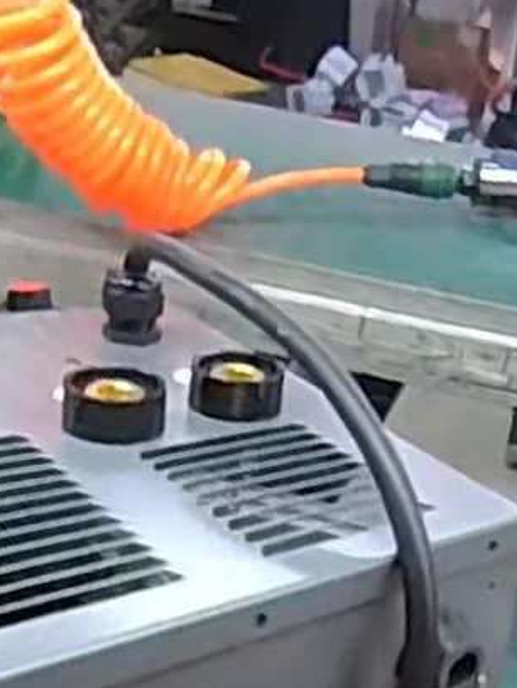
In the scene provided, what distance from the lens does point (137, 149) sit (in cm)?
68.3

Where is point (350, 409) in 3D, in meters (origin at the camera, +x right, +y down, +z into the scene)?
(0.031, 0.022, 0.410)

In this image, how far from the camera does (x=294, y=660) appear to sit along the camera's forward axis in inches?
15.20

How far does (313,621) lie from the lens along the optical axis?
38.1cm

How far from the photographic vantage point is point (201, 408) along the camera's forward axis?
19.48 inches

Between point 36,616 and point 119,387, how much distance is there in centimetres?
14.0

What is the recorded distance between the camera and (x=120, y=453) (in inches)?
17.87

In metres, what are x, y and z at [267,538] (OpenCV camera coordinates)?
(0.003, 0.063, 0.396)

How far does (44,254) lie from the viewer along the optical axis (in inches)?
31.29

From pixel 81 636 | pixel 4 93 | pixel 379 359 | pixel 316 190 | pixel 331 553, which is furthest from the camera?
pixel 316 190

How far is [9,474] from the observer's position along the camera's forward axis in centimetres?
43.1

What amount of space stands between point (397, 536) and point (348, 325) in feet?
1.14

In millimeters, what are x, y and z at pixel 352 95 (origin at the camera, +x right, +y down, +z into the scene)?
(171, -441, 2229)

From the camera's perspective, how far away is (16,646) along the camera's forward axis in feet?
1.10

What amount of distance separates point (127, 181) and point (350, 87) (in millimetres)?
1606

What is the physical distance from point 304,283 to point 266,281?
2.3 cm

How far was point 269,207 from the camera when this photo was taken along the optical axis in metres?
0.82

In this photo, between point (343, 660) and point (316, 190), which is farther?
point (316, 190)

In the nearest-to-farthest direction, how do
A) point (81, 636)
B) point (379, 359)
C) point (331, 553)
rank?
1. point (81, 636)
2. point (331, 553)
3. point (379, 359)

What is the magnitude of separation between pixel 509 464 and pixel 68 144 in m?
0.76

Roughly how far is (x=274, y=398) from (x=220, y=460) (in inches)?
2.09

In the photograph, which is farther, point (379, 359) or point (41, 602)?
point (379, 359)

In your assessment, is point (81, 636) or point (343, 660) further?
point (343, 660)
